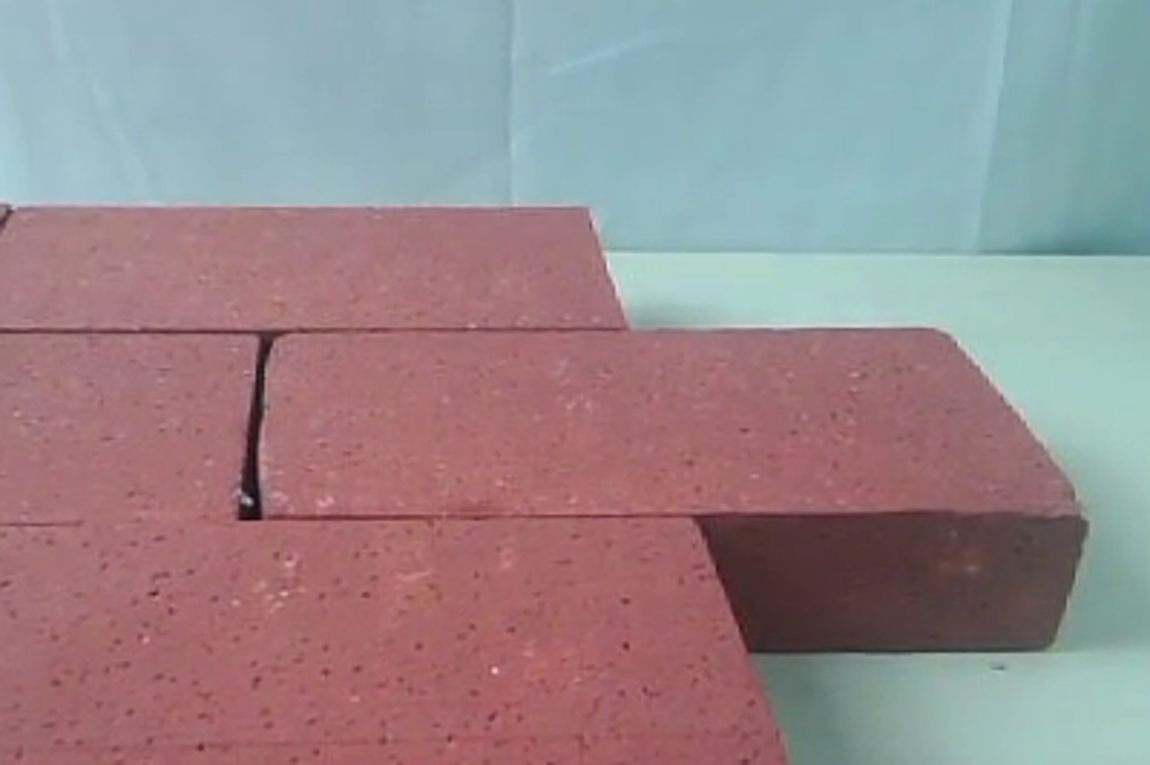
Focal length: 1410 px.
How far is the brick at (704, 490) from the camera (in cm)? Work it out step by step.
Actual span ≈ 22.9 cm
Edge pixels: (265, 490), (1070, 490)
Span in the image = 1070 − 265 = 805 px
Depth = focal length × actual span / span in the image = 1410 × 22.9 / 805 = 40.1 cm
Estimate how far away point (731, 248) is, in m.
0.69
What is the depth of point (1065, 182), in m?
0.67
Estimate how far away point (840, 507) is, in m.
0.40
